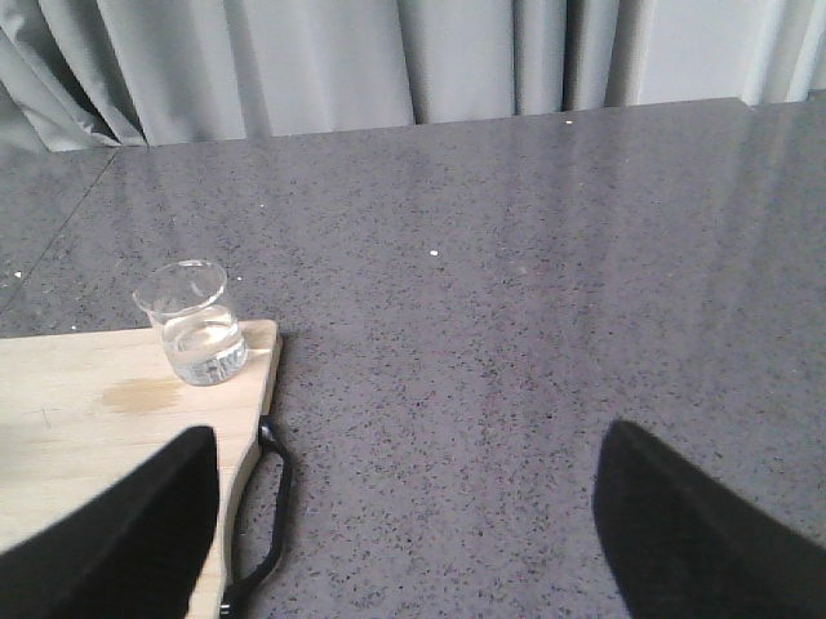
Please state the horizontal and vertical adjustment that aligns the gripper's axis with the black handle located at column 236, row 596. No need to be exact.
left: 8cm, down: 15cm
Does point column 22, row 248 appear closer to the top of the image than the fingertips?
yes
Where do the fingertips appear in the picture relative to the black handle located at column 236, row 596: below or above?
above
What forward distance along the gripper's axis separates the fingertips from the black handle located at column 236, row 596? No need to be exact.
about 12cm
